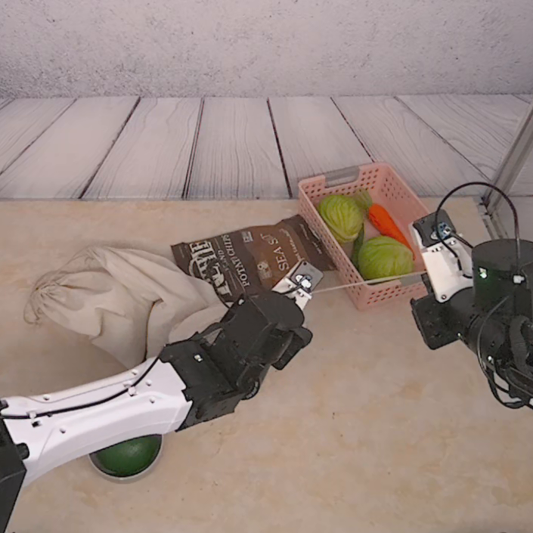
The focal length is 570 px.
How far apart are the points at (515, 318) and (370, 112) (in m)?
0.682
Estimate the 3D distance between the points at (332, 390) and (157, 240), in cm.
45.8
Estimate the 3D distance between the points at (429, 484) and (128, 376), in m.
0.565
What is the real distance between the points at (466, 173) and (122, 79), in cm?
75.0
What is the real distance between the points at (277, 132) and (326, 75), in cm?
15.2
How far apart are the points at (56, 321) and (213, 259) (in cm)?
31.5
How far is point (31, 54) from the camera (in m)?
1.019
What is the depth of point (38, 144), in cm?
116.7
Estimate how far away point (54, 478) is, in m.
0.863
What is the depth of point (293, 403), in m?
0.936
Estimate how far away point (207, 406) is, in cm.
57.8
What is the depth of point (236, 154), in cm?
117.9
